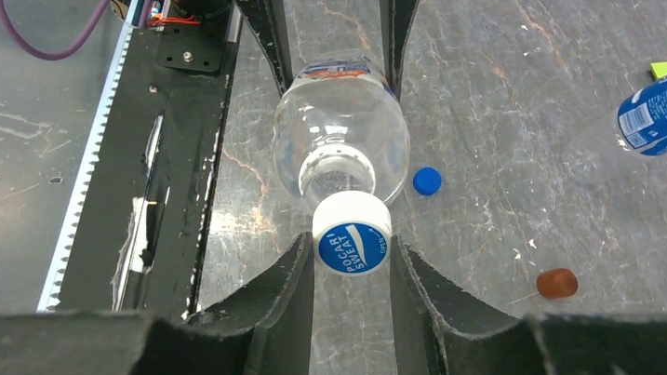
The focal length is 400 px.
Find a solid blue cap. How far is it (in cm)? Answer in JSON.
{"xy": [426, 181], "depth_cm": 44.3}
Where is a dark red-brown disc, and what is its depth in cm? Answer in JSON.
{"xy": [556, 283], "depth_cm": 40.8}
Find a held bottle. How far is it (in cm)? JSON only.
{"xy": [341, 138], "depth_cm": 16.7}
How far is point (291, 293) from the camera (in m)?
0.089
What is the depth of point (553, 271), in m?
0.422
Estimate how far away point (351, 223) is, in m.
0.136
